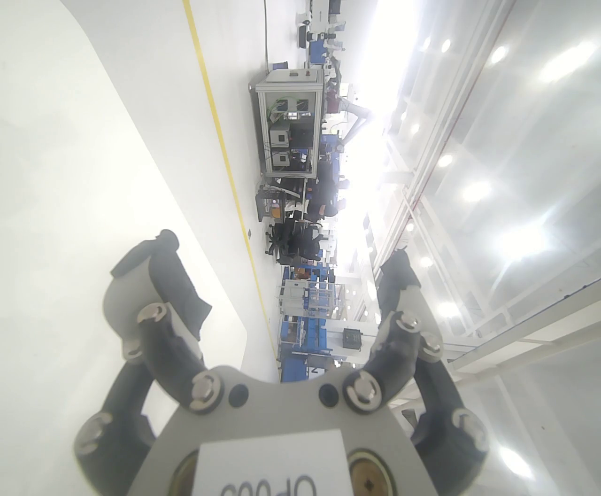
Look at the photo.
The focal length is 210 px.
From where the picture was taken, point (207, 24) is about 1.66 metres away.
The z-distance from the camera to point (420, 23) is 4.91 metres.
Depth-wise, point (497, 169) exceeds point (243, 216) by 1.41 metres.
The camera depth at point (363, 242) is 7.09 metres.
From the viewpoint of this photo, point (430, 242) is 5.93 metres away.
